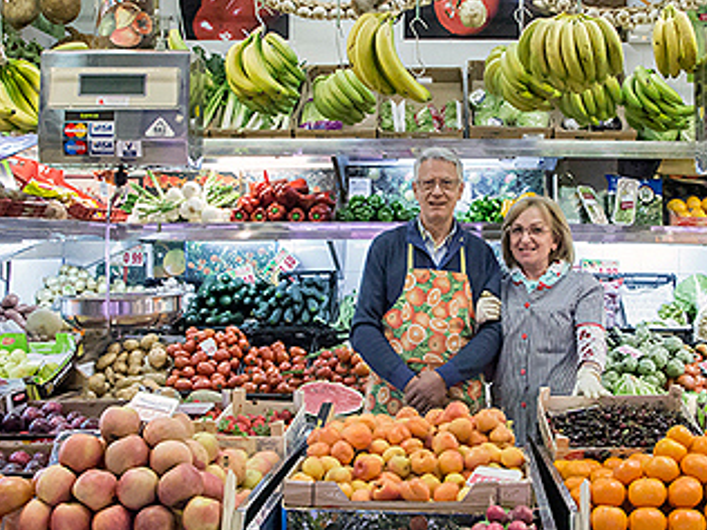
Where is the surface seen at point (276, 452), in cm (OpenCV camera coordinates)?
(-24, 60, 245)

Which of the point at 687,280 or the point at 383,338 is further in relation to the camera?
the point at 687,280

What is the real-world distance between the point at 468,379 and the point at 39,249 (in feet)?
14.6

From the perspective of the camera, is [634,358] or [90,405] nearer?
[90,405]

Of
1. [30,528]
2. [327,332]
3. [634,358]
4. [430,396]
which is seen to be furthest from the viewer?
[327,332]

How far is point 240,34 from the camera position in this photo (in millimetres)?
7518

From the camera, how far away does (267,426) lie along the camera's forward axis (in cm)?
271

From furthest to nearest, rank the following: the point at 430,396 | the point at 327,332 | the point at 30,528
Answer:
the point at 327,332, the point at 430,396, the point at 30,528

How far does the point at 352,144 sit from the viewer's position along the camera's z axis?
13.4 ft

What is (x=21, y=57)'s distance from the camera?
3495 millimetres

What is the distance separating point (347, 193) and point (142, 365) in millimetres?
1941

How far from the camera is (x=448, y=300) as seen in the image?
128 inches

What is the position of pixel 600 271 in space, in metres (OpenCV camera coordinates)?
(1.88, 0.05, 5.58)

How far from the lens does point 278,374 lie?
15.1 ft

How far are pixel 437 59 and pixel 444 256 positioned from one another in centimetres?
457

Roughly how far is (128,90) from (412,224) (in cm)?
128

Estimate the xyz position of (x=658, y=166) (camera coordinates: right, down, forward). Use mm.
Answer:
(2341, -754, 5586)

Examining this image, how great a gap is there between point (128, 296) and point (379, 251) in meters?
1.06

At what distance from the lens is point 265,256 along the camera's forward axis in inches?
233

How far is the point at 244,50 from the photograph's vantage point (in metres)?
3.40

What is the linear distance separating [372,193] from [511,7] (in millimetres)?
2971

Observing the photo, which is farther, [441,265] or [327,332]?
[327,332]

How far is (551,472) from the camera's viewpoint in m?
2.22
